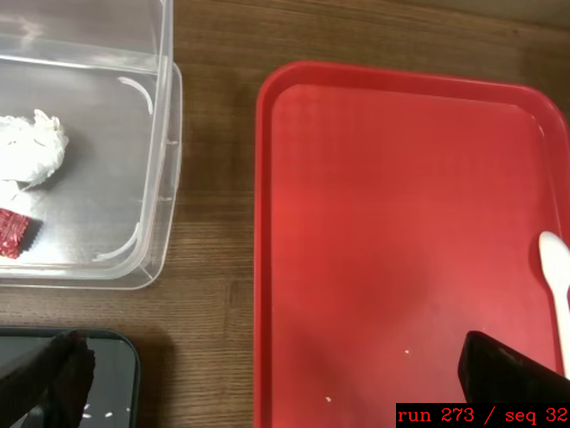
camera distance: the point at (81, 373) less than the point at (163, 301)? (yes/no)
Yes.

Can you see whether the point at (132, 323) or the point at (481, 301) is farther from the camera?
The point at (481, 301).

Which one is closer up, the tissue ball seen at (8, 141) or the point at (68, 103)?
The tissue ball seen at (8, 141).

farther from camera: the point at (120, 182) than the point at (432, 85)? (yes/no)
No.

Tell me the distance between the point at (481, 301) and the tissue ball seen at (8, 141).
Approx. 15.1 in.

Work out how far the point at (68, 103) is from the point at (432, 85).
Approx. 12.6 in.

